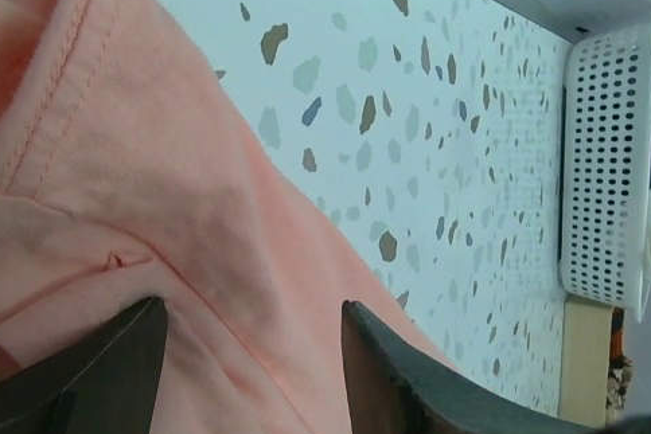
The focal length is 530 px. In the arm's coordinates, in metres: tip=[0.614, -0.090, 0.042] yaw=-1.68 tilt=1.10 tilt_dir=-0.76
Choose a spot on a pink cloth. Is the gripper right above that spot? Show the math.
Pink cloth: at (51, 163)
Spot straight below the gripper: (212, 299)
Gap right in the image ≈ -0.050 m
Gap up in the image ≈ 0.039 m
Image right, in the arm's axes = (cos(yaw), sin(yaw)) = (cos(-1.68), sin(-1.68)) = (-0.109, -0.994)
Image up, in the arm's axes = (-sin(yaw), cos(yaw)) = (0.994, -0.109)
Move = gap right · image right + gap up · image up = -0.050 · (-0.109, -0.994) + 0.039 · (0.994, -0.109) = (0.044, 0.045) m
Target = tip + move = (0.614, -0.090) + (0.044, 0.045) = (0.658, -0.045) m
Length of the move = √(0.044² + 0.045²) = 0.063 m
Lined up (within 0.02 m)? 0.063 ≥ 0.02, so no
